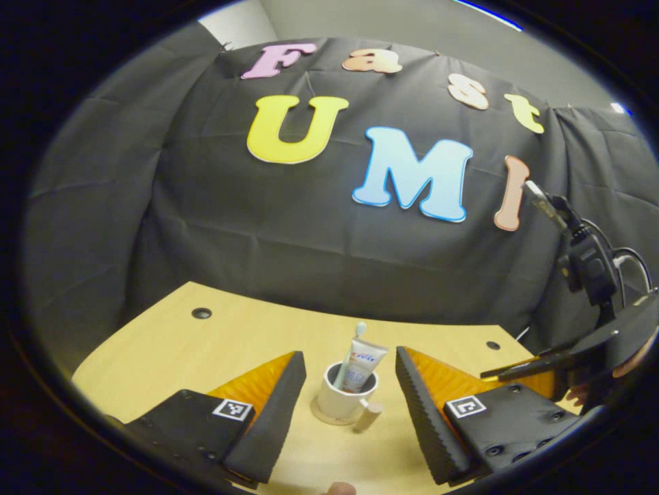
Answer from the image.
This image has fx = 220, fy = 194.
**How far does the camera sit from point (192, 210), in m? Answer in JSON.**
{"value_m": 0.769}

**Tell me how far into the scene point (283, 229) sits, measured from the camera. In m, please. Answer in JSON.**
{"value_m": 0.760}

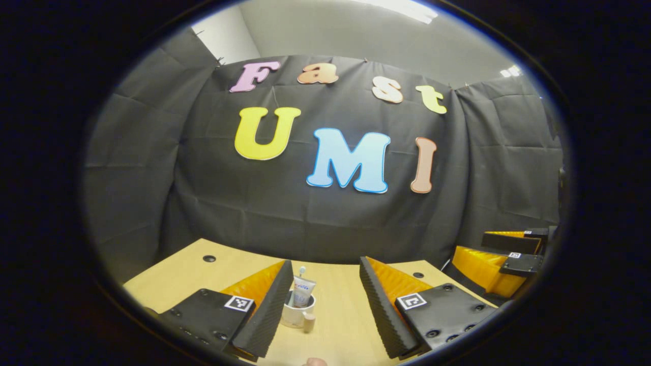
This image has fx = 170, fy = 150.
**How far does the camera sit from point (296, 260), in m? Answer in JSON.**
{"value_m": 0.804}

**Tell me how far into the scene point (302, 129) sits, measured from the camera. In m, please. Answer in JSON.**
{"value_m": 0.787}

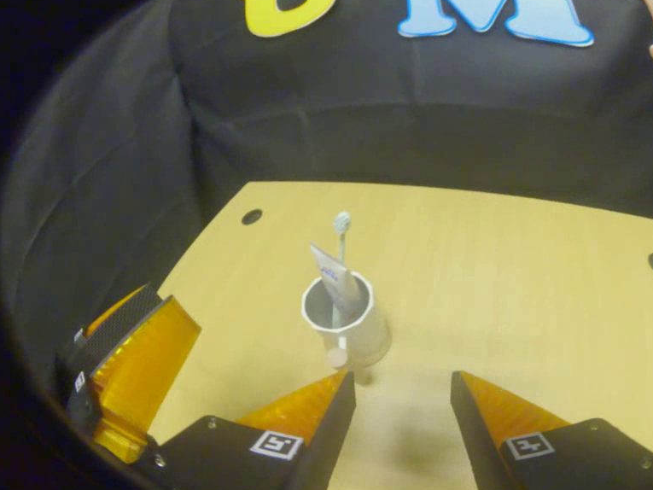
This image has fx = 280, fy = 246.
**How far does the camera sit from point (385, 66), in m? Answer in JSON.**
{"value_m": 0.433}

**Tell me how far into the scene point (418, 236) sits, measured from the camera. In m, please. Answer in JSON.**
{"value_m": 0.446}

